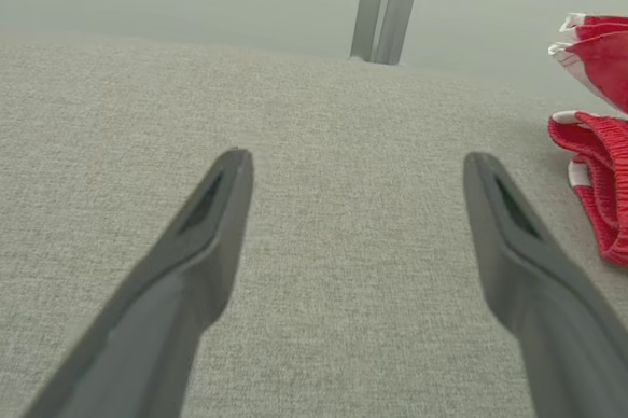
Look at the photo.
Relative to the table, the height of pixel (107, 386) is 14 centimeters.
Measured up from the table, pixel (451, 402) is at 0 centimeters.
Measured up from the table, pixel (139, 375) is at 14 centimeters.
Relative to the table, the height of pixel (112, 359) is 14 centimeters.
